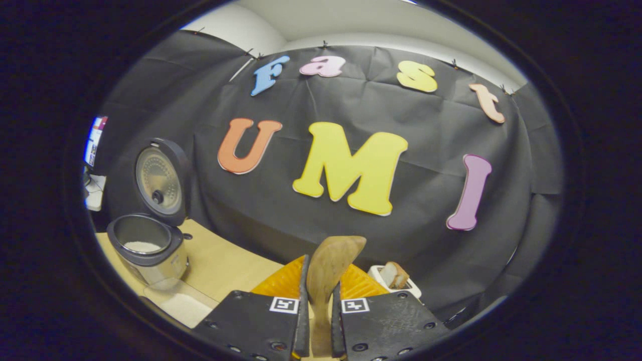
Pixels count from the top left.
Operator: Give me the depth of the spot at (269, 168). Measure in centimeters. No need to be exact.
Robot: 60 cm
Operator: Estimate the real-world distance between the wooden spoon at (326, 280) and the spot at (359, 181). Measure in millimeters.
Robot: 484 mm
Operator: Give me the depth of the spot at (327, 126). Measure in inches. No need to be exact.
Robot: 22 in
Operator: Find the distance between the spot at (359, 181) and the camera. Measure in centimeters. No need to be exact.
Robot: 54 cm
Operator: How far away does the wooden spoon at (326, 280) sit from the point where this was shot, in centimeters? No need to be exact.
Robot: 9 cm
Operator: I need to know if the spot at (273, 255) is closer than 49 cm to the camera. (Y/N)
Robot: N
